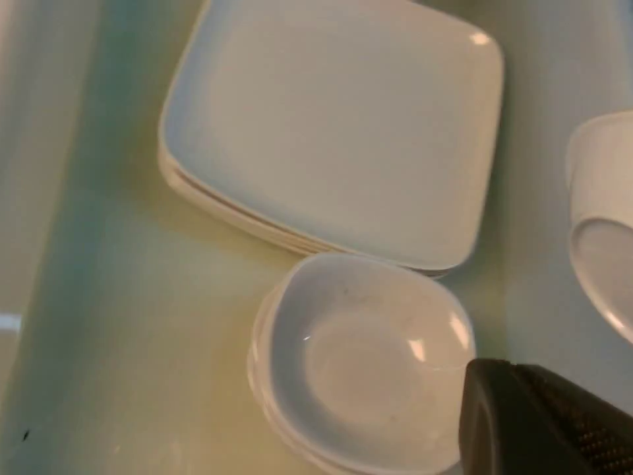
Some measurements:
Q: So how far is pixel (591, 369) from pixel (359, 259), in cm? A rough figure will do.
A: roughly 16 centimetres
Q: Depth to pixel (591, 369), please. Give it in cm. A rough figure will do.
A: roughly 37 centimetres
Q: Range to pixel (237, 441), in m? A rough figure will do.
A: roughly 0.37 metres
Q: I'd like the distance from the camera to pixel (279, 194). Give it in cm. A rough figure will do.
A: roughly 41 centimetres
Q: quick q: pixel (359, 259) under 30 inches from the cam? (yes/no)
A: yes
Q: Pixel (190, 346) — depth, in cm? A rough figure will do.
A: roughly 39 centimetres
